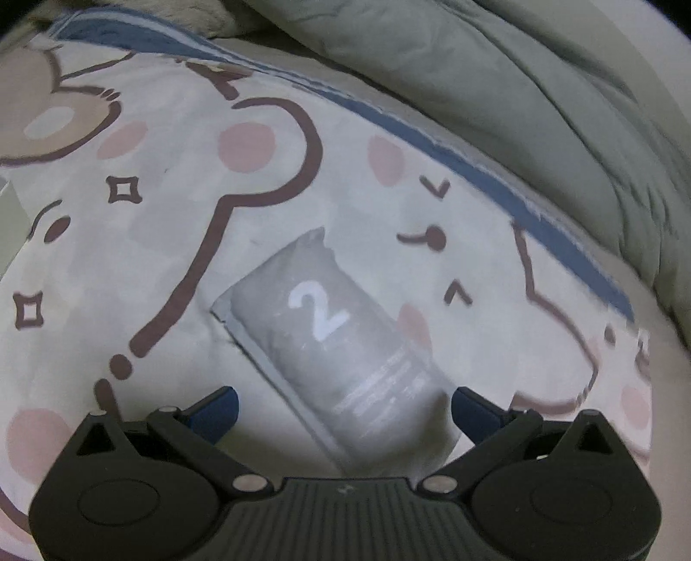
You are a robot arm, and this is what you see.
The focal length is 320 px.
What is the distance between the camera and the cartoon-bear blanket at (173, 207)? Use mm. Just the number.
172
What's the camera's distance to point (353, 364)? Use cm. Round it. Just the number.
15
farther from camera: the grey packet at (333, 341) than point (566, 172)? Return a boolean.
false
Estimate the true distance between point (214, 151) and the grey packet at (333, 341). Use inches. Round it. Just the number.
6
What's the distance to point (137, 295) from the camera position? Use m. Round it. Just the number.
0.15
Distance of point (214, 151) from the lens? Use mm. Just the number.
190
